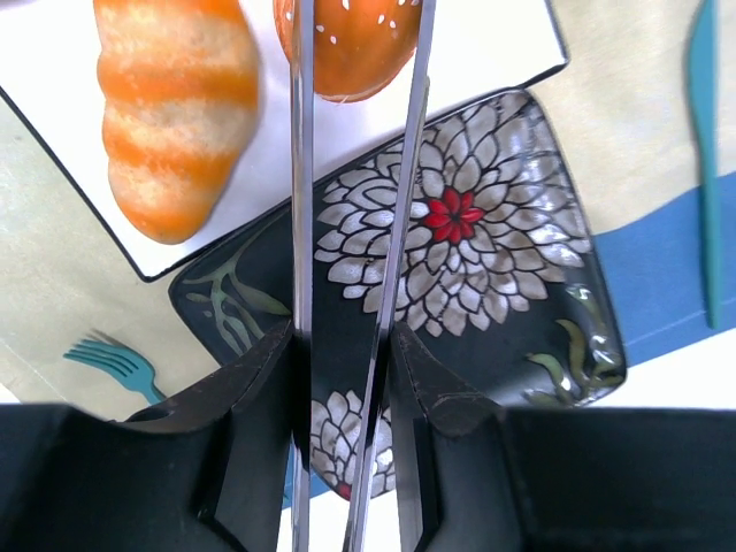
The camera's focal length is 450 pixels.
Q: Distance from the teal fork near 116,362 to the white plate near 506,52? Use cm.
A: 25.8 centimetres.
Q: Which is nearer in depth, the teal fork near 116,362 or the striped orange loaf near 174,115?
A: The striped orange loaf.
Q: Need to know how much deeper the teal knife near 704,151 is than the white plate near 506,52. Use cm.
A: 4.0 centimetres.
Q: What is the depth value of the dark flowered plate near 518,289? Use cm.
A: 24.4 centimetres.
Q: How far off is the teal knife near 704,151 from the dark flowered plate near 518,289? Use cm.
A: 11.3 centimetres.
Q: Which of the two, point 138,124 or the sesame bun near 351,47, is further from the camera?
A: Point 138,124.
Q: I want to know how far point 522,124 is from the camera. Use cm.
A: 19.3 centimetres.
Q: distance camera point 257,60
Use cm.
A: 17.9 centimetres.
